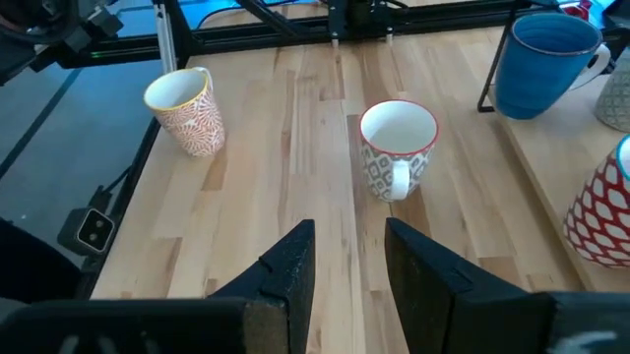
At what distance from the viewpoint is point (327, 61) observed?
609 millimetres

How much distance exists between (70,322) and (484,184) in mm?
447

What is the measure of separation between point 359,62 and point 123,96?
79.60 inches

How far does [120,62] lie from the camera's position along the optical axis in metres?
0.679

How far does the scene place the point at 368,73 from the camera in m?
0.573

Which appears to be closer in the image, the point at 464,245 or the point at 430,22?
the point at 464,245

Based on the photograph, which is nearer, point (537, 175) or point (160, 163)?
point (537, 175)

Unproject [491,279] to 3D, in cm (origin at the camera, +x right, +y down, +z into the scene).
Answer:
(3.5, 2.1, 6.6)

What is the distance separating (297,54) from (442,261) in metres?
0.622

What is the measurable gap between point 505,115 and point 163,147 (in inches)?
19.83

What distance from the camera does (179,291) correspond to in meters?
0.365

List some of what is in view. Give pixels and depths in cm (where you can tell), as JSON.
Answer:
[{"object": "grey-patterned mug", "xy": [396, 147]}, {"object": "orange-patterned mug", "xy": [184, 110], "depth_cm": 40.7}]

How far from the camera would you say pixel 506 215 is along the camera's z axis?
0.382m

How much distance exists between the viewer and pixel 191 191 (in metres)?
0.451

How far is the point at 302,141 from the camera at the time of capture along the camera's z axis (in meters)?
0.490

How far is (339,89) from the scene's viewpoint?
555 mm

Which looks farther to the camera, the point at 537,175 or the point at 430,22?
the point at 430,22

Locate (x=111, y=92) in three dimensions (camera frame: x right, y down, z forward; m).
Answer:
(-1.391, -0.564, 2.105)
